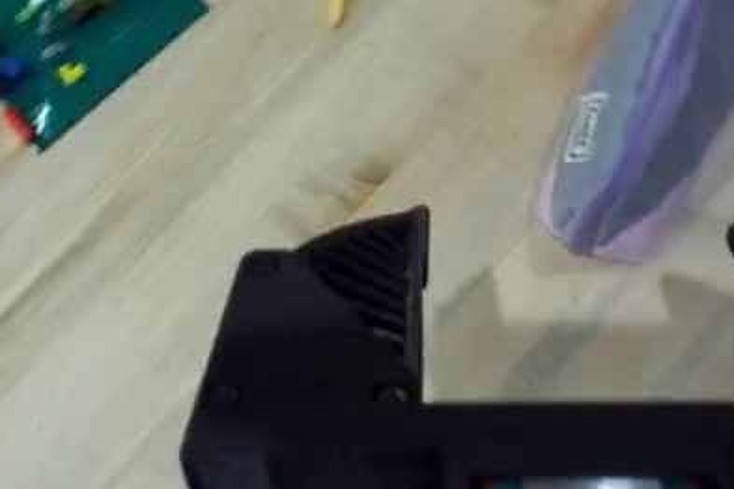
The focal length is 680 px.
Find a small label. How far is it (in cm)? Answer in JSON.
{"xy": [579, 144], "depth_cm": 36.9}
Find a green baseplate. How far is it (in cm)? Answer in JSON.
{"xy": [120, 36], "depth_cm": 49.8}
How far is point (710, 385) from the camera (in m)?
0.374
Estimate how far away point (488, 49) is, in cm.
45.0
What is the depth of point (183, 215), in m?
0.454
